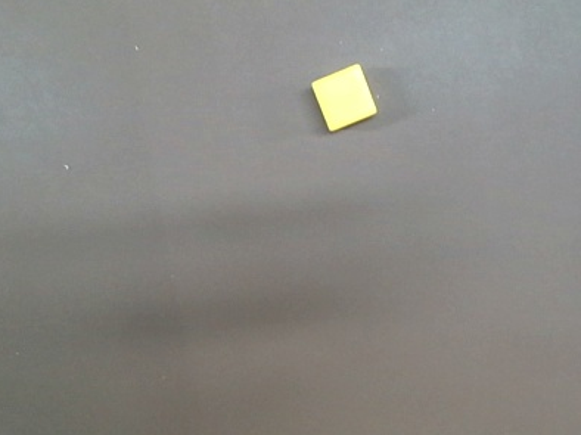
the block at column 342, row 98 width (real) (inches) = 2
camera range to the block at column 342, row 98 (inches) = 22
